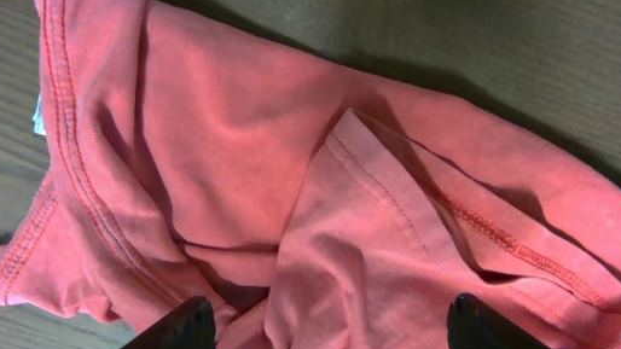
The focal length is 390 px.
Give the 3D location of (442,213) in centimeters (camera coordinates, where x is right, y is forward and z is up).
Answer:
(6.1, 17.7, -1.8)

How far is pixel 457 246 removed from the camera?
178 millimetres

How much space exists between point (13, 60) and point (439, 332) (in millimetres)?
251

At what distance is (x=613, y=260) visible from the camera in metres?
0.182

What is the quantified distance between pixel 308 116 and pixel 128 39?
80 mm

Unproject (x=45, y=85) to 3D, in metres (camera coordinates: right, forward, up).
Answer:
(-0.110, 0.169, 0.037)

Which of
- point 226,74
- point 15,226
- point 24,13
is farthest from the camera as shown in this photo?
point 15,226

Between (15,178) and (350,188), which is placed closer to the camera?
(350,188)

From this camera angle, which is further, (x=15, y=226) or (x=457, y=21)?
(x=15, y=226)

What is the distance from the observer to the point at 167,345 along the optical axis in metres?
0.071

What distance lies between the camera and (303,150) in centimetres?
17.9

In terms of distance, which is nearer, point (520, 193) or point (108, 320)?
point (520, 193)

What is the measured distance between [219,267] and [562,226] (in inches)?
6.51

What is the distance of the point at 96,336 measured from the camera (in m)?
0.235

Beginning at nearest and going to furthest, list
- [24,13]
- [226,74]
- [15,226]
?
[226,74] < [24,13] < [15,226]

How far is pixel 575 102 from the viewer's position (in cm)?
18.4

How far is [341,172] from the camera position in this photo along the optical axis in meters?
0.174

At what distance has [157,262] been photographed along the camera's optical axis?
17.8 centimetres

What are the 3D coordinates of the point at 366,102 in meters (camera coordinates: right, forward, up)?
(0.026, 0.180, 0.033)

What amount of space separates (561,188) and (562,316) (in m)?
0.068

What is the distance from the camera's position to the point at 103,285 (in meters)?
0.175

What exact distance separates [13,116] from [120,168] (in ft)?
0.294

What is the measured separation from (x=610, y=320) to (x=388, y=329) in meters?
0.111
